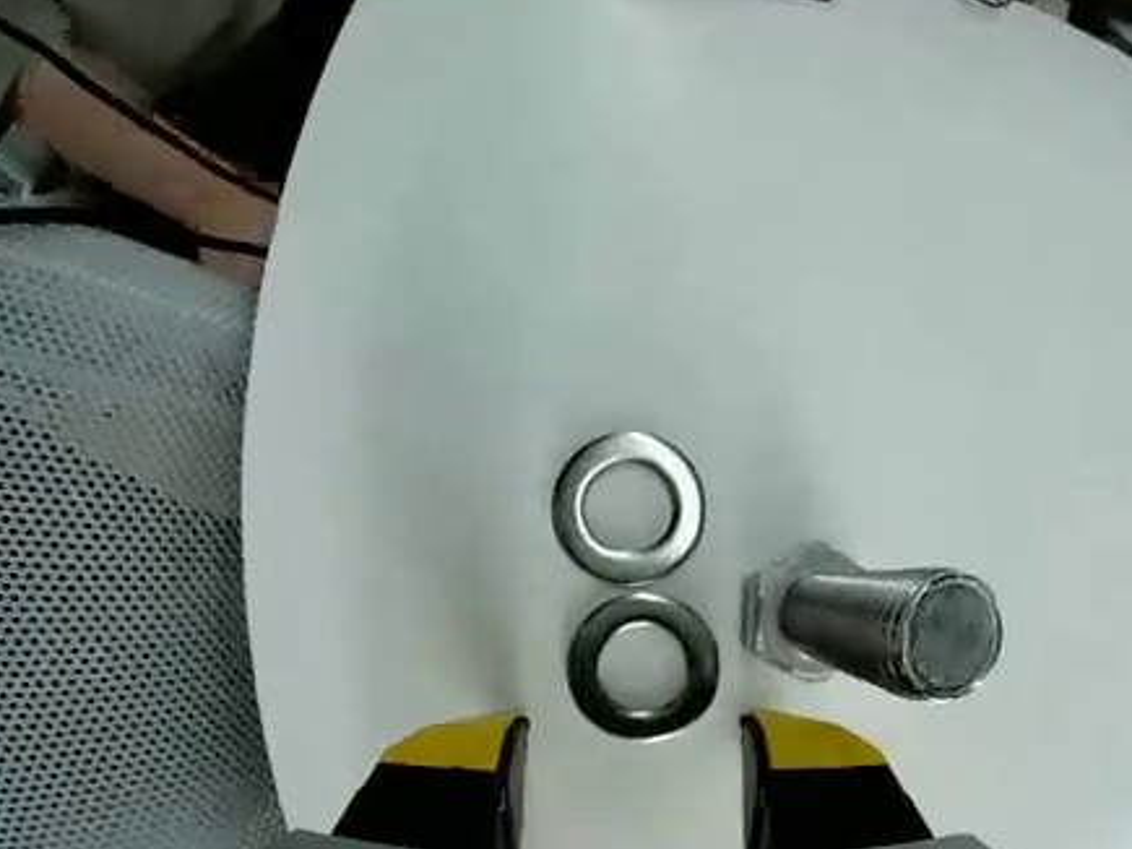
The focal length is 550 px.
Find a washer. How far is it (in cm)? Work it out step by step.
Pixel: (607, 563)
Edge pixels: (552, 507), (703, 507)
Size in the image = 703 - 552 = 151 px
Real size: about 3.7 cm
Depth = focal length * real size / size in the image = 550 * 3.7 / 151 = 13.5 cm
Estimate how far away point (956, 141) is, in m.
0.156
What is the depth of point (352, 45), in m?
0.178
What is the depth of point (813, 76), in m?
0.163
